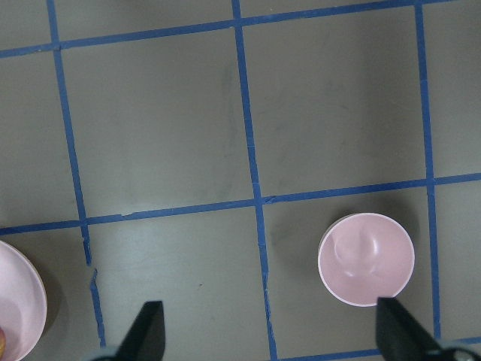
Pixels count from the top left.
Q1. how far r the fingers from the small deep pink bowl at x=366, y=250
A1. 14.0 inches

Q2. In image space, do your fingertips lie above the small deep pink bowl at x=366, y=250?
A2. no

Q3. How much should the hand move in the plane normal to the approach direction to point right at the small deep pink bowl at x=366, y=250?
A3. 6.1 inches to the right, 2.7 inches down

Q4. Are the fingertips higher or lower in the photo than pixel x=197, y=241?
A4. lower

